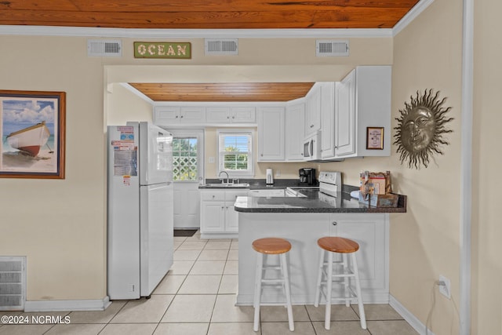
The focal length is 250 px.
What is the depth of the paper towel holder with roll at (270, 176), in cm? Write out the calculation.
Opposite edges: (269, 168), (269, 185)
Physical span ≈ 33.4 cm
Span in pixels = 185 - 168 = 17 px
Depth = focal length * physical span / span in pixels = 250 * 33.4 / 17 = 491.2 cm
